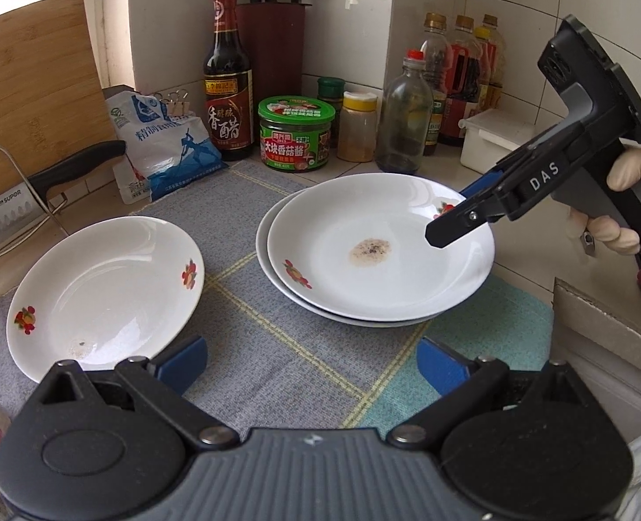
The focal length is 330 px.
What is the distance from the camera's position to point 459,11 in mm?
505

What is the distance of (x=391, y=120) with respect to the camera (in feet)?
1.298

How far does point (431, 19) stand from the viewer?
1.229 feet

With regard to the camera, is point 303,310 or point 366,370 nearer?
point 366,370

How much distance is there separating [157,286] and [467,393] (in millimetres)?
253

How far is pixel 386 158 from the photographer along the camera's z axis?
430mm

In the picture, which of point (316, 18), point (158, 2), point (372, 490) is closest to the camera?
point (372, 490)

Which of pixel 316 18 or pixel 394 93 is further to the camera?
pixel 316 18

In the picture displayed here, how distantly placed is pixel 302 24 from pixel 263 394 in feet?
1.625

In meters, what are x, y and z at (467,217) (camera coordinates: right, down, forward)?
(0.088, -0.025, 0.183)

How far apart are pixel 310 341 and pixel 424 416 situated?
0.171 m

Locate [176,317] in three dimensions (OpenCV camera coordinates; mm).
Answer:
(-103, 41, 219)

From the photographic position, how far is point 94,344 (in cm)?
20.3

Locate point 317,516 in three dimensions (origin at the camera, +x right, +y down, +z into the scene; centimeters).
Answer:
(0.0, 3.9, 4.0)

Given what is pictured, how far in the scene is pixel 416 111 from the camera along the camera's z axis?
14.97 inches

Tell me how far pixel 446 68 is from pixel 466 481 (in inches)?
20.91

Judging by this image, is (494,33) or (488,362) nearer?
(488,362)

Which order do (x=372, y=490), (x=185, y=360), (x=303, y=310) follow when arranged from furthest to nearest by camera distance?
(x=303, y=310) → (x=185, y=360) → (x=372, y=490)

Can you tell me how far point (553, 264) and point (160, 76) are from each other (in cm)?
58.5

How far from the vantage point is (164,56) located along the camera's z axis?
374 millimetres

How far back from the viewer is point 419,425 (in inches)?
2.46

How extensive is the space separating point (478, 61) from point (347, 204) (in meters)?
0.436

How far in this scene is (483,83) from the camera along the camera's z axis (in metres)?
0.537
